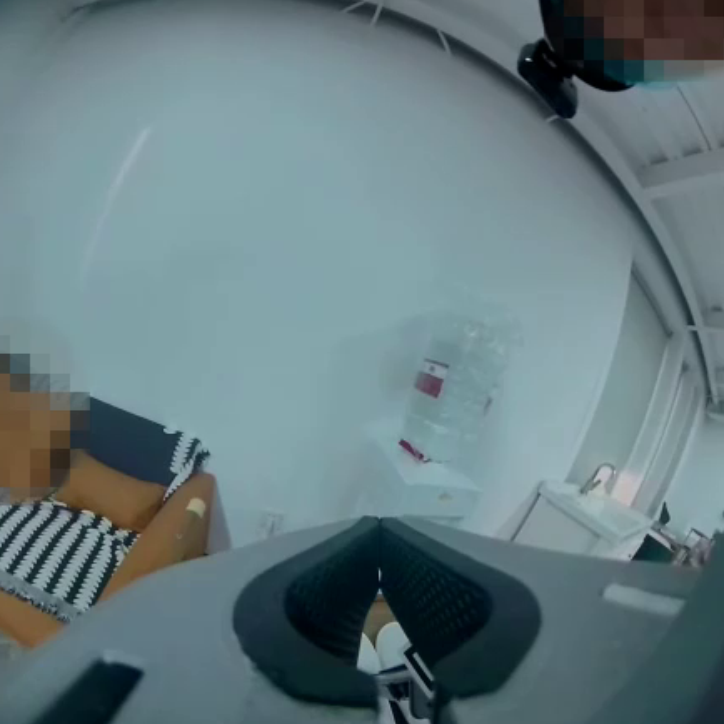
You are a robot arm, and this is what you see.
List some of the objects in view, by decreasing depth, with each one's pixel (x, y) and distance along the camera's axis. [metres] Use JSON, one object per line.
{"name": "white cabinet", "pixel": [568, 521], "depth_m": 1.062}
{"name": "clear plastic water jug", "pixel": [461, 372], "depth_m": 0.694}

